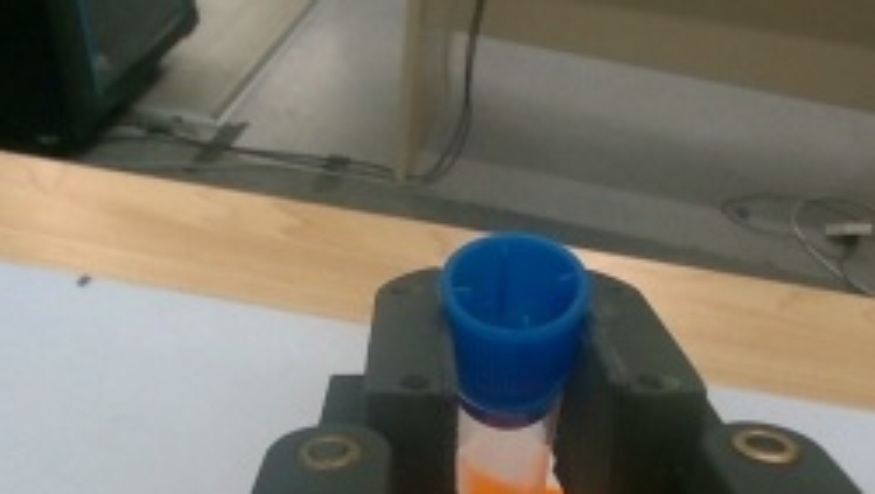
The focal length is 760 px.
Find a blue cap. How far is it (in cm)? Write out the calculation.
Location: (516, 289)
Endpoints: (516, 236), (516, 418)
Apparent size = 418 - 236 = 182 px
Physical size ≈ 2.2 cm
Distance from the camera = focal length × physical size / apparent size = 760 × 2.2 / 182 = 9.2 cm
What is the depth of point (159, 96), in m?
1.713
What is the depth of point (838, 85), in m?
1.326
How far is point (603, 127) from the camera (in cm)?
186.3
